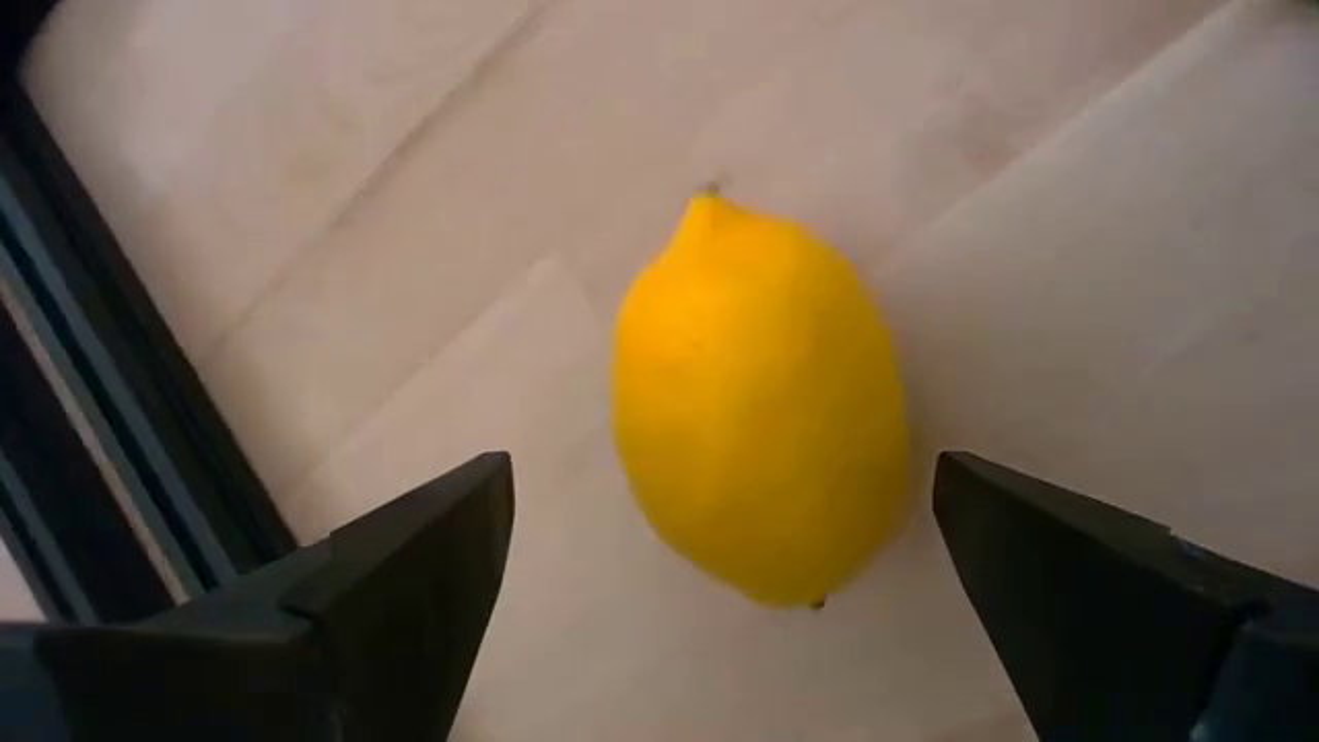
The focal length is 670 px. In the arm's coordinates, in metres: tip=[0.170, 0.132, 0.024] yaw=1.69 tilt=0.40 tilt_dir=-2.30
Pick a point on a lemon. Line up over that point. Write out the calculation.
Lemon: pixel (761, 402)
Spot straight below the gripper: (726, 494)
Error right in the picture ≈ 0.008 m
Error up in the picture ≈ 0.016 m
Picture right, in the arm's axes = (cos(yaw), sin(yaw)) = (cos(1.69), sin(1.69)) = (-0.119, 0.993)
Picture up, in the arm's axes = (-sin(yaw), cos(yaw)) = (-0.993, -0.119)
Move = error right × picture right + error up × picture up = 0.008 × (-0.119, 0.993) + 0.016 × (-0.993, -0.119) = (-0.017, 0.006) m
Target = tip + move = (0.170, 0.132) + (-0.017, 0.006) = (0.153, 0.138) m
Distance to move = √((-0.017)² + 0.006²) = 0.018 m
Lined up before moving (within 0.02 m)? 0.018 < 0.02, so yes
